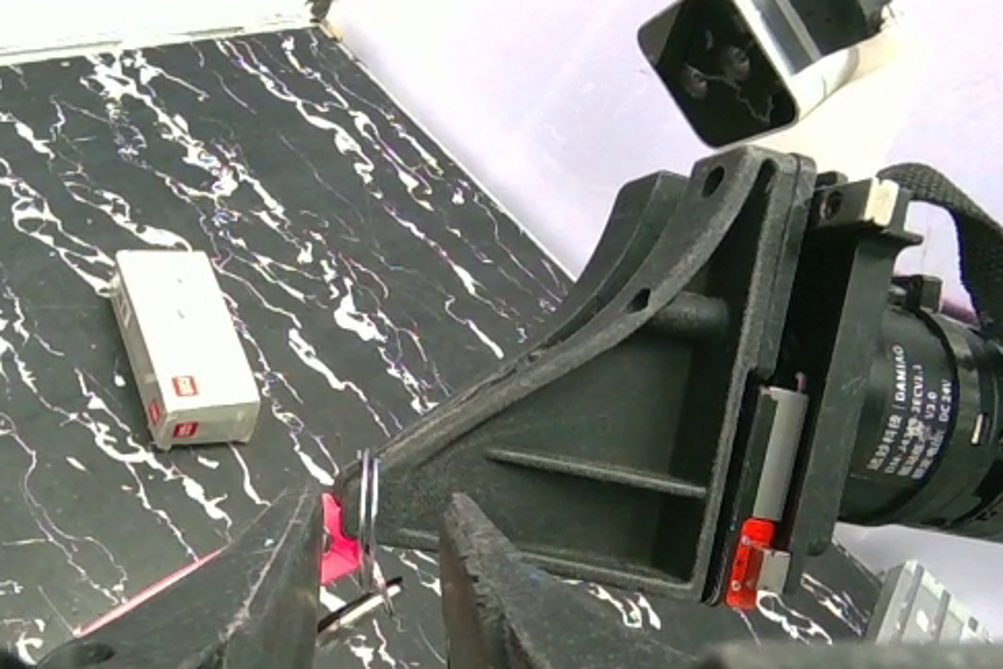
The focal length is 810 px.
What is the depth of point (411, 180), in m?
0.688
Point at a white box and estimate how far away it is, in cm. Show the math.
Location: (180, 337)
Edge pixels: (156, 250), (213, 442)
Apparent span = sqrt((213 - 156)^2 + (442 - 250)^2) = 200 px
Actual span: about 11.8 cm
Depth = focal length * actual span / apparent span = 810 * 11.8 / 200 = 47.8 cm
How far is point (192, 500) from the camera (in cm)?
42.6
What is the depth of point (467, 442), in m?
0.179
